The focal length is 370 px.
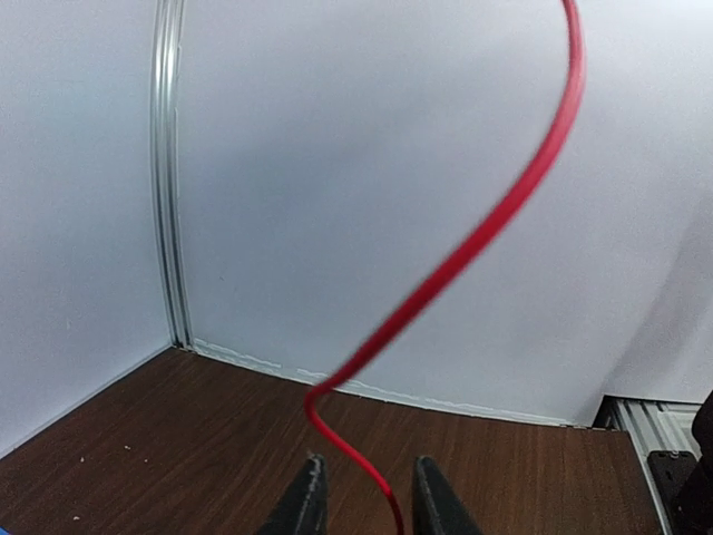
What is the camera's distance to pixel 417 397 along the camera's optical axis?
20.71 inches

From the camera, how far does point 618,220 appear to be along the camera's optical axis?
1.247 ft

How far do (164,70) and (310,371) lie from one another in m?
0.543

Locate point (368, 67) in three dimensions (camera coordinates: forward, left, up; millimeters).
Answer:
(418, -2, 264)

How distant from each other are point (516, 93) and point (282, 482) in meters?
0.494

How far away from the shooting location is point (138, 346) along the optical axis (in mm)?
541

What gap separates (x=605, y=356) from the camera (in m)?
0.429

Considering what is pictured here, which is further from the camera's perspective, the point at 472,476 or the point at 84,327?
the point at 84,327

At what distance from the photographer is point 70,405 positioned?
40.5cm

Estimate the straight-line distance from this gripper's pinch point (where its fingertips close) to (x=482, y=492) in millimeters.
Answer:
297

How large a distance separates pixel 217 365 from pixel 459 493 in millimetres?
391

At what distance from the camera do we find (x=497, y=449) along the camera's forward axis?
1.236 ft

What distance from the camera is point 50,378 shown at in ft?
1.232

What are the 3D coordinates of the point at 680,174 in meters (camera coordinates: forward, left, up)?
(0.337, -0.385, 0.128)

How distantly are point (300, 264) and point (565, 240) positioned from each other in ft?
1.159

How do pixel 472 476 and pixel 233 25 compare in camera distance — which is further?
pixel 233 25

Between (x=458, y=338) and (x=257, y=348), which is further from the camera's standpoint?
(x=257, y=348)

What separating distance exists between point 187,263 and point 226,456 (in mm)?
353

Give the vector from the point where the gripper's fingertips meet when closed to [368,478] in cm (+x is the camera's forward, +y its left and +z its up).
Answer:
(24.8, -0.1, -14.7)

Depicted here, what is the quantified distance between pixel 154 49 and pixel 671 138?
75.4cm

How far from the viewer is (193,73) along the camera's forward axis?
1.597 ft

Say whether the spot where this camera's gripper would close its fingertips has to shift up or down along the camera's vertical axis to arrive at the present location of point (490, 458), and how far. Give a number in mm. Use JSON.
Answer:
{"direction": "down", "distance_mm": 143}

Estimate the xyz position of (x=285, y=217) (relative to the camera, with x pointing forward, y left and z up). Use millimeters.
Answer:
(509, 112, 85)

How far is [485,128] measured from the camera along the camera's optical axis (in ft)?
1.317

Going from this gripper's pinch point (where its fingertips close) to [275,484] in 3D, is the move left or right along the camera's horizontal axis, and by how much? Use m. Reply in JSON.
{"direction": "left", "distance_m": 0.090}
